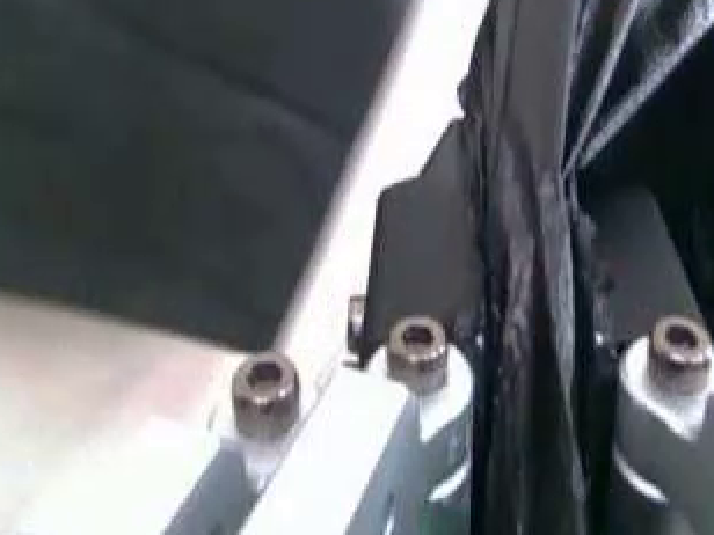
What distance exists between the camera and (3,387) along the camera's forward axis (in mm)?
452

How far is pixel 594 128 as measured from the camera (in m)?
0.110

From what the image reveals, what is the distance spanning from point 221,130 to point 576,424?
34.6 cm

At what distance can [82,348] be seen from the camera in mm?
469

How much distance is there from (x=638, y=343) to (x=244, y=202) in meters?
0.372

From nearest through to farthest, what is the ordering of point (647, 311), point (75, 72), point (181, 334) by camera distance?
point (647, 311) → point (75, 72) → point (181, 334)

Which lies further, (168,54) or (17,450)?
(17,450)

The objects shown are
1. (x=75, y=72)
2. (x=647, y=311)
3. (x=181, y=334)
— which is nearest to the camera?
(x=647, y=311)

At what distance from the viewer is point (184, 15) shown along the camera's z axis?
378 mm

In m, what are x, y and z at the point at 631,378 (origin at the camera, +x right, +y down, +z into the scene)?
(0.033, 0.010, 0.088)

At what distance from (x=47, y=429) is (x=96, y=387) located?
0.031m

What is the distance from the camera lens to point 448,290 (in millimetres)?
101

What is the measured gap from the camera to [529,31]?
4.38 inches

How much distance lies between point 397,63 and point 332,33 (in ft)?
0.264

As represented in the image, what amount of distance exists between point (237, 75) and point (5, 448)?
0.708ft

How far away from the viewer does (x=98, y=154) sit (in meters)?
0.383

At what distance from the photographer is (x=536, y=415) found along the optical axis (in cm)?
9.8

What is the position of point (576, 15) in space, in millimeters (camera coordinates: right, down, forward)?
(33, -28, 107)

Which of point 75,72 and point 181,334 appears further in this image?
point 181,334

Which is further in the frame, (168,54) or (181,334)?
(181,334)

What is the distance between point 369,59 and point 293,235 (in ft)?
0.312

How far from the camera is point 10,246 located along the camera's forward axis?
0.377 meters

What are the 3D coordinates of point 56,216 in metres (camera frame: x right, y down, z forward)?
(-0.143, -0.019, 0.384)
